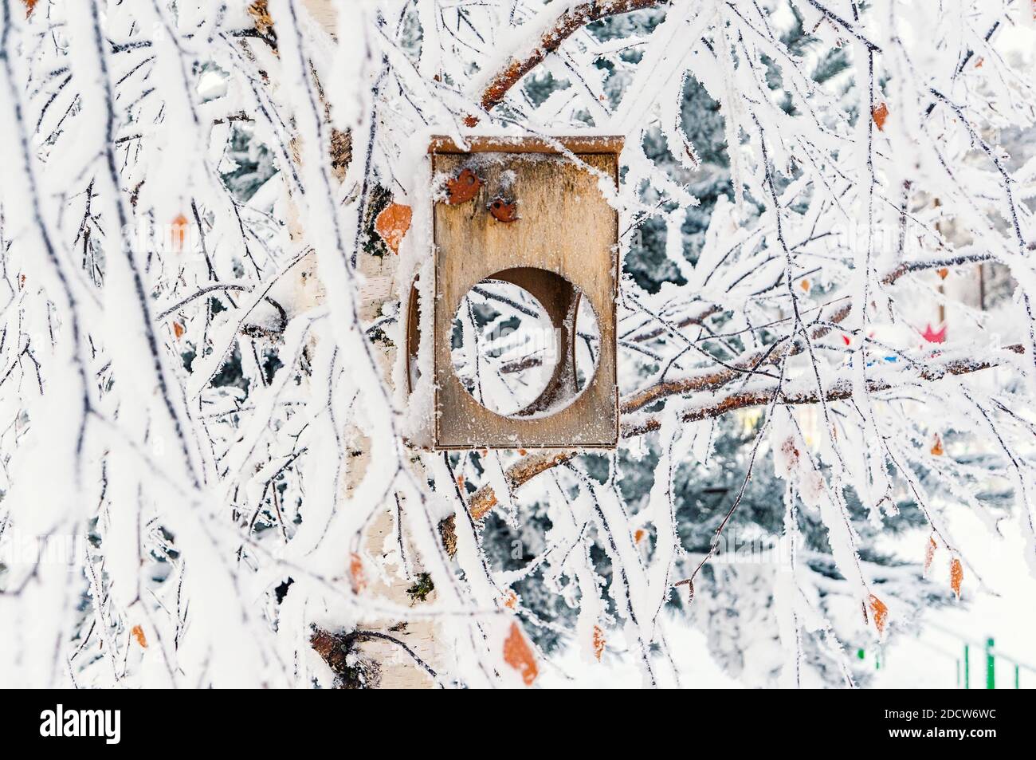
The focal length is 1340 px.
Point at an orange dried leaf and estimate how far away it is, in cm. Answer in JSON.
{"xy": [520, 655], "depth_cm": 79.4}
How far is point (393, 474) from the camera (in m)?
0.735
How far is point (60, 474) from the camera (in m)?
0.694
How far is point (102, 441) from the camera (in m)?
0.703
